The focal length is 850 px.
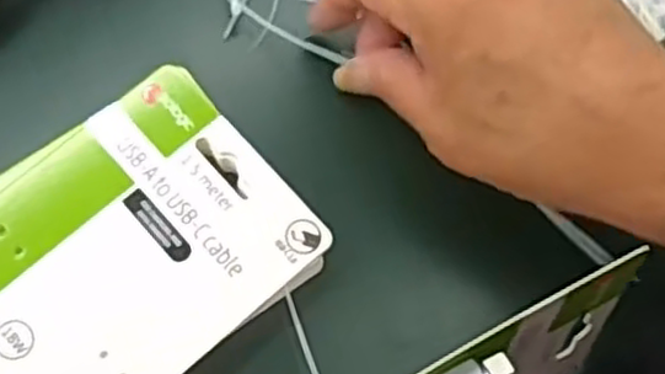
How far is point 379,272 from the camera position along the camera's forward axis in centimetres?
43.7

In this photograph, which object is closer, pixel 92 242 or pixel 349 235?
pixel 92 242

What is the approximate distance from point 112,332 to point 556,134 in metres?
0.168

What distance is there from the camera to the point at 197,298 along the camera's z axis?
0.316 m

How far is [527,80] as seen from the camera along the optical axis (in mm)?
287

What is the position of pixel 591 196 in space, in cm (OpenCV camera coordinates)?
(8.2, 0.3, 29.2)

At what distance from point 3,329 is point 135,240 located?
6.0 centimetres

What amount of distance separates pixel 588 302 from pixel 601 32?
87 millimetres

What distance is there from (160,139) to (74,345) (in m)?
0.087

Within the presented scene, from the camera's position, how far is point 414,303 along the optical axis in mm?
439

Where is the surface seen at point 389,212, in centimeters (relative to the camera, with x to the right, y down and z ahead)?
(2.7, 1.3, 43.3)

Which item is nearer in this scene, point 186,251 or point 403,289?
point 186,251

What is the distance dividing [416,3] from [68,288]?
0.528 ft

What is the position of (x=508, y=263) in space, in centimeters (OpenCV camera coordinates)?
(8.5, 3.8, 43.6)

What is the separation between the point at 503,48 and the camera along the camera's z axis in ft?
0.946

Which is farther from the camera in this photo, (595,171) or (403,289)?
(403,289)

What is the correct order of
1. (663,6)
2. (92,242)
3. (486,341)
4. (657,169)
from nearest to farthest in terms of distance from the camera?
1. (486,341)
2. (657,169)
3. (92,242)
4. (663,6)

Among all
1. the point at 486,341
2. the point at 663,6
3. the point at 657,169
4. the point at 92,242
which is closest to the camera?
the point at 486,341

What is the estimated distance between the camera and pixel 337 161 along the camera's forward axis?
43.3 cm

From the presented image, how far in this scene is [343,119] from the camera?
1.405 ft

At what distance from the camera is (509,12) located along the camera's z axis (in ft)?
0.949

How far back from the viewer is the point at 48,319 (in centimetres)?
30.5
